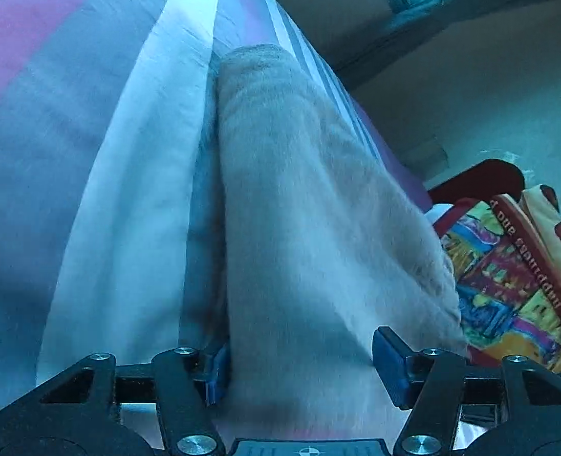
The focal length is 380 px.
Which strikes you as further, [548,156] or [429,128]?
[429,128]

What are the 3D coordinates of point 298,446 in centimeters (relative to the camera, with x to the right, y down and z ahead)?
(0.3, 4.0, 6.2)

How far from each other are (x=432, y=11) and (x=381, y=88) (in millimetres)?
499

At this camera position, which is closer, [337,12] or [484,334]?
[484,334]

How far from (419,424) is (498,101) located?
6.383ft

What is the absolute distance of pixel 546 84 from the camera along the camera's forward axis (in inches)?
56.17

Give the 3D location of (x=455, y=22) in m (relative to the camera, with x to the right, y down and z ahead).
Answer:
(0.838, -1.035, 1.519)

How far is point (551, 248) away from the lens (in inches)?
28.45

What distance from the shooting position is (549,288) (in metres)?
0.692

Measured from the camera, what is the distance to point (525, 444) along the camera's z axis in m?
0.049

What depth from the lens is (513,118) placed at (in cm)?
148.0

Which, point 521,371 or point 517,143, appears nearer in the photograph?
point 521,371

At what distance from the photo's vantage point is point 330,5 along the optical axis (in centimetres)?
145.9

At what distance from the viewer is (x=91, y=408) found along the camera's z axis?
0.067 metres

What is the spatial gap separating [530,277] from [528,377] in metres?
0.849

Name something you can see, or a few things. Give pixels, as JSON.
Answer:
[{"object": "striped bed sheet", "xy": [28, 93]}]

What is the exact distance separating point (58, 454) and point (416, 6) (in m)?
1.992

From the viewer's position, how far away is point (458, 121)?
1.667 m
